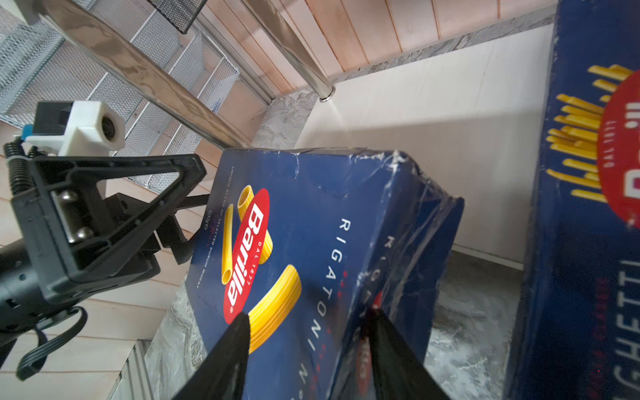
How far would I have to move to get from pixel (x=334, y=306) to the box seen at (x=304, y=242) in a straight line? about 1.2 inches
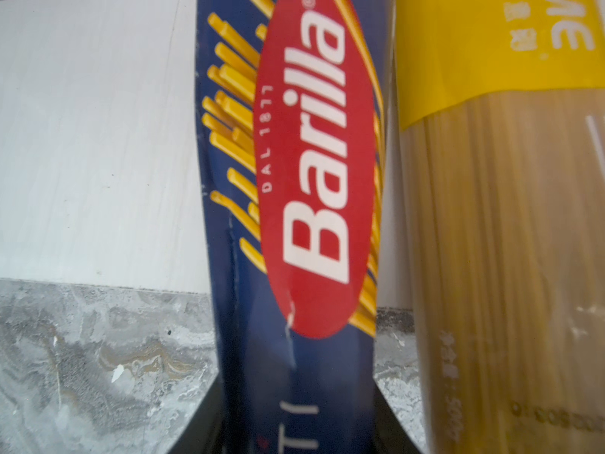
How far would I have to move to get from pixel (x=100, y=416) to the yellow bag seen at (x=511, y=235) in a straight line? about 10.6 inches
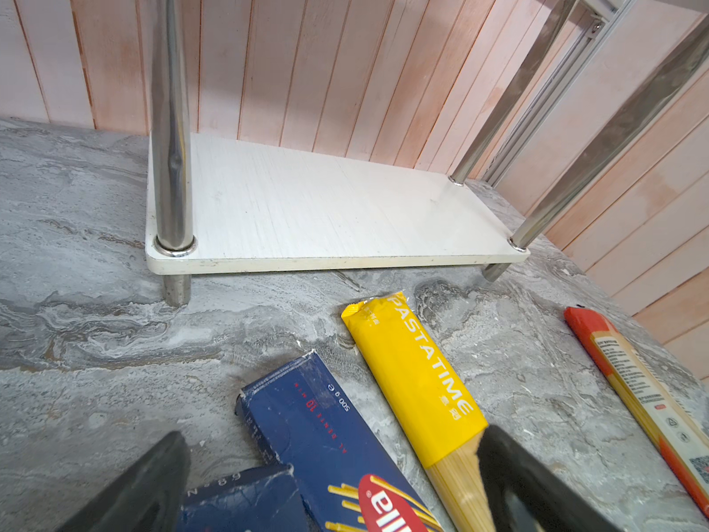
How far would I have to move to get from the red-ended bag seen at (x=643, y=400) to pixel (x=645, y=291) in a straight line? about 14.0 inches
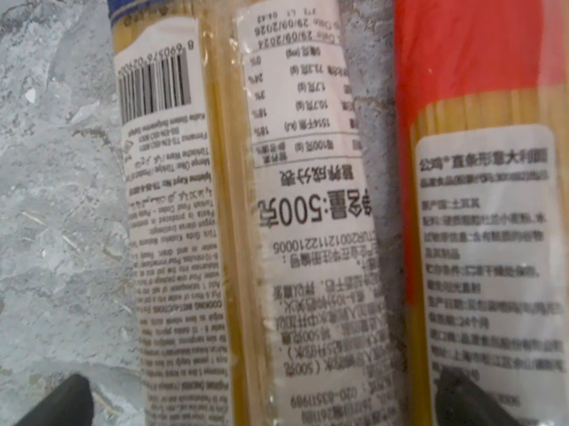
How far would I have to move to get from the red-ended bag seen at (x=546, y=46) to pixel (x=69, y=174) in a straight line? about 6.6 inches
